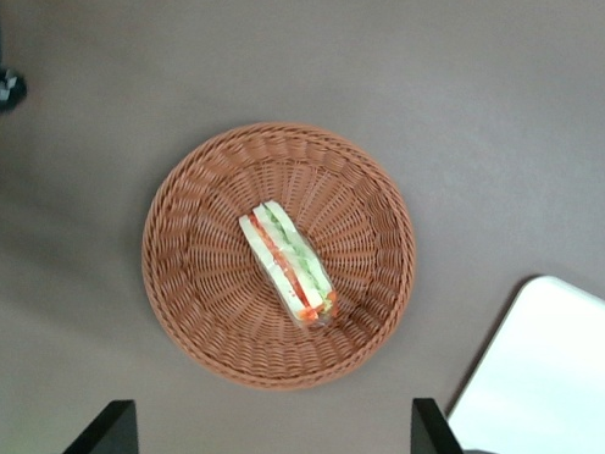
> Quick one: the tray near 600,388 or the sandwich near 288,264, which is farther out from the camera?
tray
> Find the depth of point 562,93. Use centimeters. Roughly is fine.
54
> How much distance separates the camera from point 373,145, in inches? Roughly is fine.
21
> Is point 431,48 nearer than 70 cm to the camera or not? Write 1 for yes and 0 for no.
1
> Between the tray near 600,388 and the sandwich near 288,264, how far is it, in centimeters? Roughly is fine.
46
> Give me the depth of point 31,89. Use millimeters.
534
